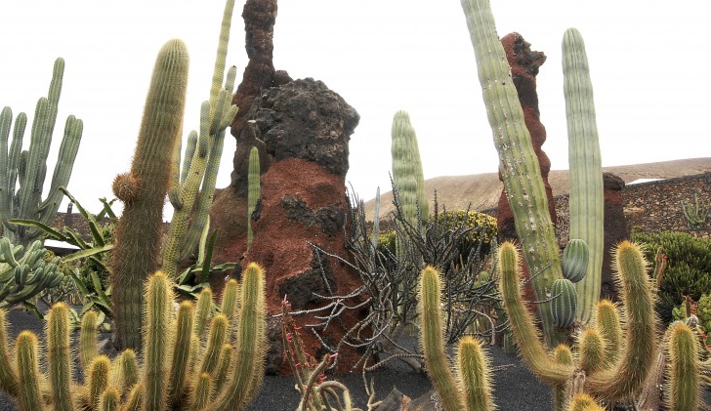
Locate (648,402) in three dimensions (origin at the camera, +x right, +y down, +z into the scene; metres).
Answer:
(1.65, 1.13, 3.65)

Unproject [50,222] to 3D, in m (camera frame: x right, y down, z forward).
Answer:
(-5.13, 0.28, 9.40)

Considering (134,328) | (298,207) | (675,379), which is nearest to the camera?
(675,379)

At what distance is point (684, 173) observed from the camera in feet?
141

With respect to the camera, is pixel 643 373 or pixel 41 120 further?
pixel 41 120

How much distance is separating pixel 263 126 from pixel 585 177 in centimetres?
304

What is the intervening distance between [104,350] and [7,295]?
3.58 ft

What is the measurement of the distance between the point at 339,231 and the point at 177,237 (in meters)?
1.73

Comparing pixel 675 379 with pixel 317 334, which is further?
pixel 317 334

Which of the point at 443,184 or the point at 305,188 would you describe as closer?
the point at 305,188

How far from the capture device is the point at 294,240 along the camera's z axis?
15.2 ft

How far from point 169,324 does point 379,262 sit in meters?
2.43

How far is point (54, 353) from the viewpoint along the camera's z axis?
2.32 metres

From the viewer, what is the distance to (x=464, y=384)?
6.04ft

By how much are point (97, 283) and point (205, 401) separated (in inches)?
101

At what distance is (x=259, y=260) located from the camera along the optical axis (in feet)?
15.3

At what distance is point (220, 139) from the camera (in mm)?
6369

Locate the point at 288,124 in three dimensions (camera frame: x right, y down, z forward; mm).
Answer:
(-601, -712, 5132)

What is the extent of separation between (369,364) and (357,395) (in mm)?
809

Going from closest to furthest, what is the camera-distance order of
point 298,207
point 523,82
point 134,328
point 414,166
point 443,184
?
point 134,328 → point 298,207 → point 414,166 → point 523,82 → point 443,184

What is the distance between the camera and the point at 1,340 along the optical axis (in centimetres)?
237

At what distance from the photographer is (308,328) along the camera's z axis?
4313mm

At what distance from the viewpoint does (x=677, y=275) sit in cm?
841
